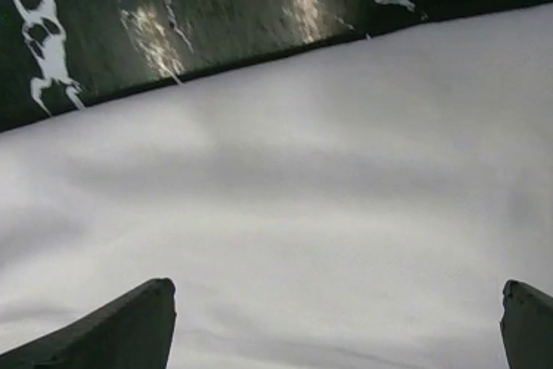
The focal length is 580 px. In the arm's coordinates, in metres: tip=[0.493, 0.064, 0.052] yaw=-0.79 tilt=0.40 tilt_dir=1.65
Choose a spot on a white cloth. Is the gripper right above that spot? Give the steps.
White cloth: pixel (339, 204)
Spot straight below the gripper: (374, 209)
Error right in the picture ~ -0.011 m
Error up in the picture ~ -0.001 m
Picture right, in the arm's axes = (cos(yaw), sin(yaw)) = (cos(-0.79), sin(-0.79)) = (0.704, -0.710)
Picture up, in the arm's axes = (-sin(yaw), cos(yaw)) = (0.710, 0.704)
Move = error right * picture right + error up * picture up = -0.011 * (0.704, -0.710) + (-0.001) * (0.710, 0.704) = (-0.008, 0.007) m
Target = tip + move = (0.493, 0.064) + (-0.008, 0.007) = (0.485, 0.071) m
Distance to move = sqrt((-0.008)**2 + 0.007**2) = 0.011 m
Lined up (within 0.02 m)? 0.011 < 0.02, so yes
